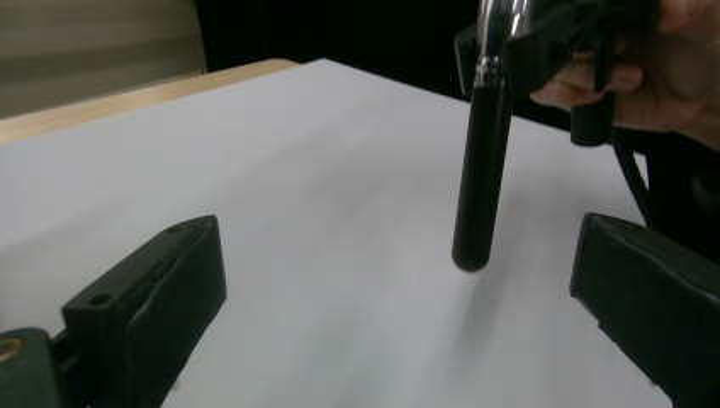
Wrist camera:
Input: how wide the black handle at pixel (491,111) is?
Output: 1.6 centimetres.
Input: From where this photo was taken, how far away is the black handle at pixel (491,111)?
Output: 14.4 centimetres.
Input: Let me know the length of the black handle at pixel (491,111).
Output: 7.6 centimetres.
